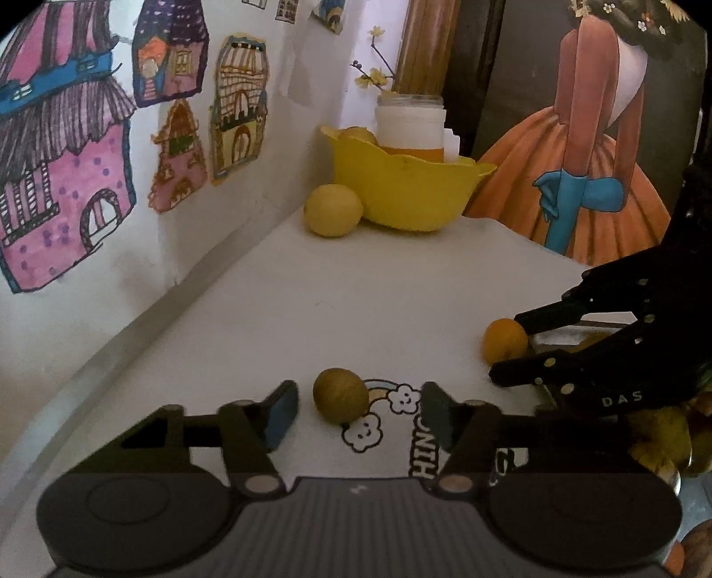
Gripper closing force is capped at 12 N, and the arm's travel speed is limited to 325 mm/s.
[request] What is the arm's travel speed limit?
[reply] The arm's travel speed limit is 325 mm/s.
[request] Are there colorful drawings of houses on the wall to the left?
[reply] Yes, there are colorful house drawings on the left wall.
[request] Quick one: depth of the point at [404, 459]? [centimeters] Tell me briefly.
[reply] About 15.1 centimeters.
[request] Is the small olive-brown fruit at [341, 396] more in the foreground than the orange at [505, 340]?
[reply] yes
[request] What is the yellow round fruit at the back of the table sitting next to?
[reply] A yellow bowl
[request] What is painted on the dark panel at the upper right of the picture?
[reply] It is a painted figure in an orange dress with blue gloves.
